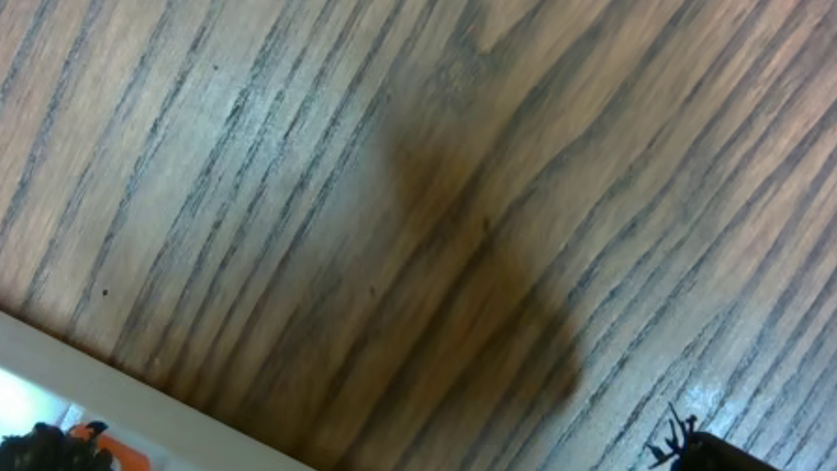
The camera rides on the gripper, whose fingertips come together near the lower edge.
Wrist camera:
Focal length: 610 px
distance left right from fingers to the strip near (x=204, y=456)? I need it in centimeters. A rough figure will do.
Left 3 cm
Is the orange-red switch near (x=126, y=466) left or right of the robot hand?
Left
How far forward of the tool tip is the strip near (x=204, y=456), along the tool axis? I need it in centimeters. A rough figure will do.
About 1 cm
